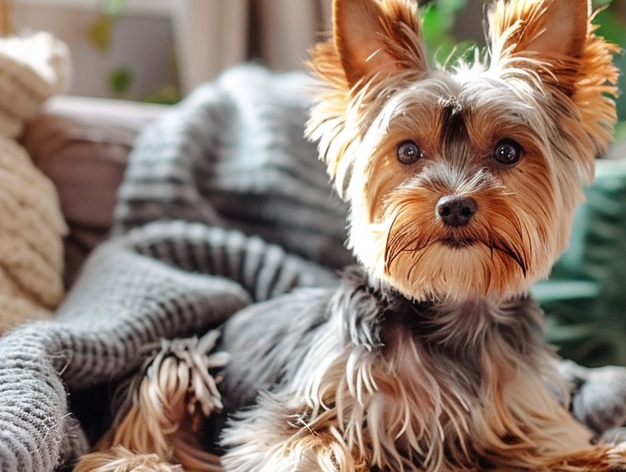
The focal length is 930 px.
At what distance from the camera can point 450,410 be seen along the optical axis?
1334 millimetres

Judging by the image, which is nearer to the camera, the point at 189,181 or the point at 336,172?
the point at 336,172

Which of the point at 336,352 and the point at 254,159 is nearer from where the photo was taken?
the point at 336,352

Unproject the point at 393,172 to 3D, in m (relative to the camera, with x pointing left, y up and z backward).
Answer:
(-0.12, 0.09, -1.35)

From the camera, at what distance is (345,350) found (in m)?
1.33

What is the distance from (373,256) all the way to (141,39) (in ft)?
6.12

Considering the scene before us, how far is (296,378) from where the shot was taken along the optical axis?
1382 mm

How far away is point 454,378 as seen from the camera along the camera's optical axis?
1.33 metres

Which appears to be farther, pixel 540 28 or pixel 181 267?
pixel 181 267

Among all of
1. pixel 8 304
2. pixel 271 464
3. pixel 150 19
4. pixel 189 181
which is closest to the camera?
pixel 271 464

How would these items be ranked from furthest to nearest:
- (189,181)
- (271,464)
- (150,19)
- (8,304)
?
(150,19) > (189,181) > (8,304) > (271,464)

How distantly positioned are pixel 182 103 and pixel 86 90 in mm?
827

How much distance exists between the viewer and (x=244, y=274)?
181 centimetres

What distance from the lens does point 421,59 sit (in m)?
1.39

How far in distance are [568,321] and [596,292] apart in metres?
0.09

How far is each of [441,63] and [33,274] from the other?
2.65 ft

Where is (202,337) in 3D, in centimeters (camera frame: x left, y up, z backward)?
(19, -17, -160)

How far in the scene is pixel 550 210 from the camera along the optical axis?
4.41 feet

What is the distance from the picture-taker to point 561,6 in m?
1.31

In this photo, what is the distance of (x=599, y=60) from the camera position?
1.34 meters

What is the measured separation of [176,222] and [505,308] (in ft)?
2.37

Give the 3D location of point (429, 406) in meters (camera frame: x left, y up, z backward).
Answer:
(-0.17, -0.24, -1.33)

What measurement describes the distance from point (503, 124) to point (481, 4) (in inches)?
94.7
